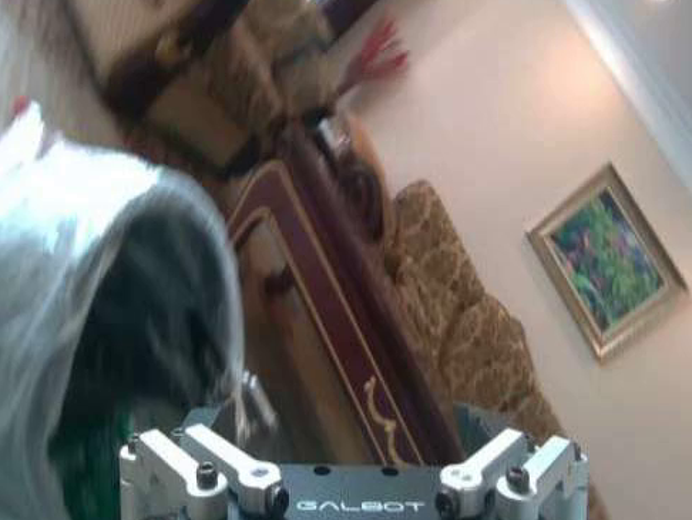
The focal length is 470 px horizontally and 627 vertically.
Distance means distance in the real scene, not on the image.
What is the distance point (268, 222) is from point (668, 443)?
2.260 meters

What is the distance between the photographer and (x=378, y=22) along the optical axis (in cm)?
326.0

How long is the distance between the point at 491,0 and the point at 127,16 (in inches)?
102.88

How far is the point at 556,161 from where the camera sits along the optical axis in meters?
2.916

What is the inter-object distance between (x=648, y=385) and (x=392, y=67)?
2116 mm

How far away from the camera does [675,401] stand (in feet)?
8.133

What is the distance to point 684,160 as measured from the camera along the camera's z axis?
2.673m

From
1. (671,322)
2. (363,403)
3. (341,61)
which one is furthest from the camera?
(341,61)

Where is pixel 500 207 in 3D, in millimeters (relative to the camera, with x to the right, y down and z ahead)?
(965, -251, 2960)

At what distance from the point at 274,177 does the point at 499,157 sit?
6.824 feet

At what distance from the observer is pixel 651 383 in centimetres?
250.5

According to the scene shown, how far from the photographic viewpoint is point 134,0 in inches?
51.72

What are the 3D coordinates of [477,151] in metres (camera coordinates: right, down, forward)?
(0.866, -0.541, 3.113)

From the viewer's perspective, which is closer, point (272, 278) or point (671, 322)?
point (272, 278)

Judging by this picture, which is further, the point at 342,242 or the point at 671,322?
the point at 671,322

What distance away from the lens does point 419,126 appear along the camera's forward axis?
3273mm

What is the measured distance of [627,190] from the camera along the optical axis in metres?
2.739
